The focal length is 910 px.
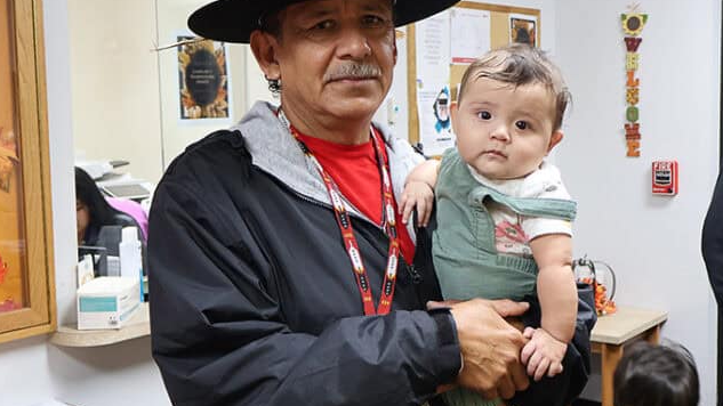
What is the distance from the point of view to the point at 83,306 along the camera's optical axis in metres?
2.57

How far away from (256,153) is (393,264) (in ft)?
0.89

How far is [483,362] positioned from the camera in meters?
1.26

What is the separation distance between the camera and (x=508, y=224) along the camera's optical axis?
1426 millimetres

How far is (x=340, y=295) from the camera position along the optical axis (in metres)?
1.32

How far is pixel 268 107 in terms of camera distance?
1.45 meters

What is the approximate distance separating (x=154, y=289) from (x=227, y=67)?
205 cm

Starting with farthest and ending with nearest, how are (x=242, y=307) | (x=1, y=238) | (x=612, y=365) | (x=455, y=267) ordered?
1. (x=612, y=365)
2. (x=1, y=238)
3. (x=455, y=267)
4. (x=242, y=307)

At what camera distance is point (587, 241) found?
4447 mm

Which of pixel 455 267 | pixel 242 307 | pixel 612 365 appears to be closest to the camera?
pixel 242 307

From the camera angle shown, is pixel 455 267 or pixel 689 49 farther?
pixel 689 49

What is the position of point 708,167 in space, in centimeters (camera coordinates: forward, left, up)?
(400, -156, 16)

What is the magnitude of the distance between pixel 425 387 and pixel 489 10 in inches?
123

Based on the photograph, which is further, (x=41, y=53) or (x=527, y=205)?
(x=41, y=53)

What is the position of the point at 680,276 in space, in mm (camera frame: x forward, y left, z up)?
(4130, -1472, -341)

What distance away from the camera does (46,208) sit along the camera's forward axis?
256cm

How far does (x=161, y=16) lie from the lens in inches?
120

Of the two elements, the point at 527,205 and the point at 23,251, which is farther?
the point at 23,251

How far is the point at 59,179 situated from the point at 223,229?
1.51m

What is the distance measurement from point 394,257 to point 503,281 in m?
0.18

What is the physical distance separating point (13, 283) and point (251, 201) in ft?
4.76

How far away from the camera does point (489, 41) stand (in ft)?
13.5

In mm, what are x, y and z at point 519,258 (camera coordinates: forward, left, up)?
(1435, -251, -88)
